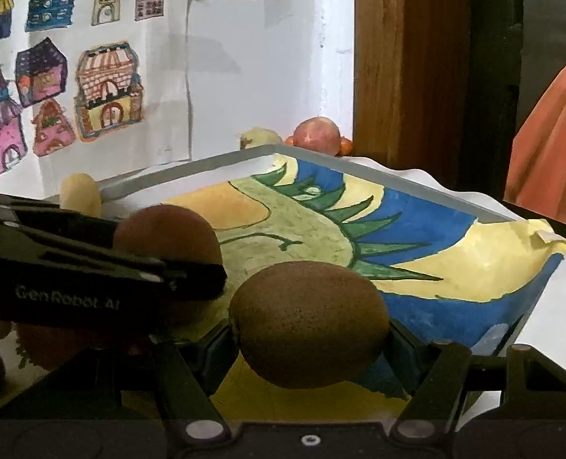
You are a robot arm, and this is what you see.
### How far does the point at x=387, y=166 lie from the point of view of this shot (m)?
0.489 m

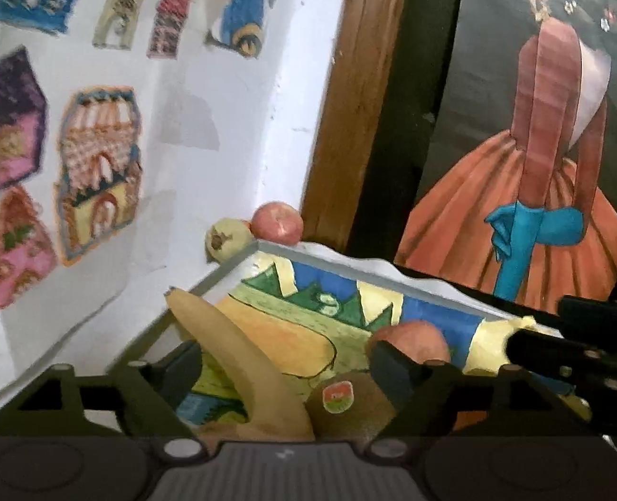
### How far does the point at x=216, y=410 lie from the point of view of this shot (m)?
0.202 m

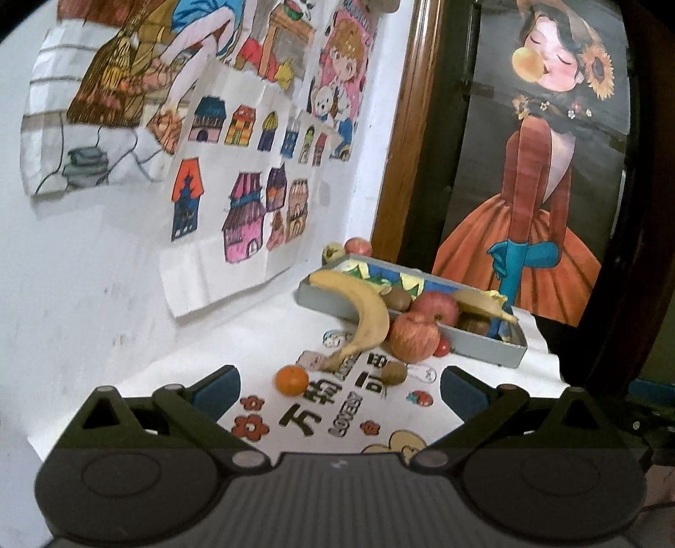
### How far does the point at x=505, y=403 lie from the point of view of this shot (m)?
0.080 m

